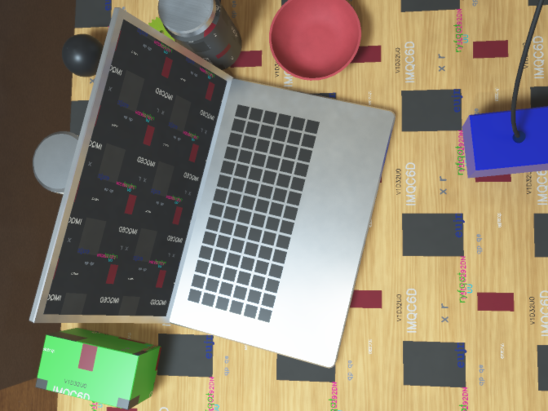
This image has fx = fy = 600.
- real distance the box @ 99,367 to the laptop @ 213,202 (centimeters): 24.3
- range to the bowl @ 315,37 (centimeters): 78.2
- straight-line distance the ball @ 82,55 to the bowl @ 315,37 (centimeters): 30.4
- range to the laptop @ 213,202 (centimeters): 77.7
